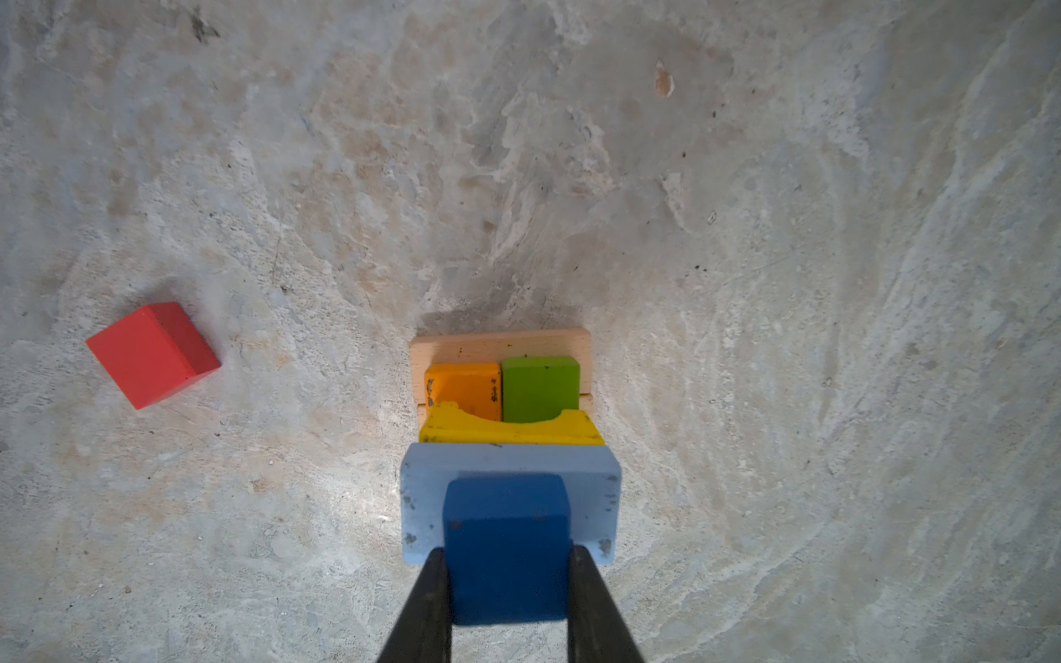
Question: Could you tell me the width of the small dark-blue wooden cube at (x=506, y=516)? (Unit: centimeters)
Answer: 2.9

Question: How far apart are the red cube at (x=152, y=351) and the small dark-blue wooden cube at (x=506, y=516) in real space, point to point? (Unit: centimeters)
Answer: 15.8

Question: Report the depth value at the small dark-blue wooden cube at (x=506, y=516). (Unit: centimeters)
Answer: 8.4

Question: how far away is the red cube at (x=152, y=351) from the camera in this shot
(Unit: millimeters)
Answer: 147

